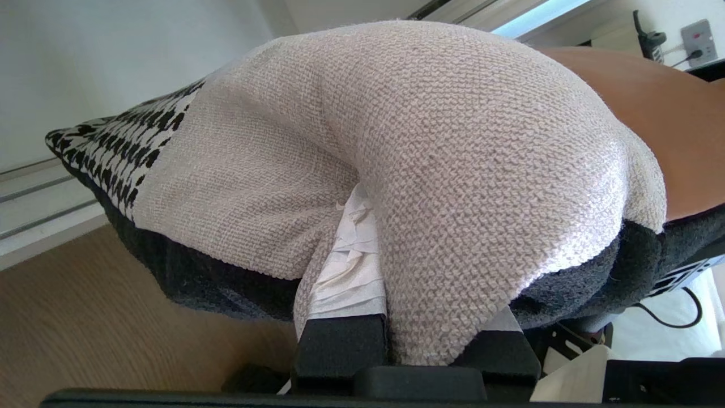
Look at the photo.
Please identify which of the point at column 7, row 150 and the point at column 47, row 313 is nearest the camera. point at column 7, row 150
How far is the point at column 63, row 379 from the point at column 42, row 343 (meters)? 0.057
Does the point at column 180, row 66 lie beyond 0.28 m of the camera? Yes.
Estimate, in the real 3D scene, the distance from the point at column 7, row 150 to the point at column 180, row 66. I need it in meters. 0.257
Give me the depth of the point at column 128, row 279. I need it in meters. 0.582
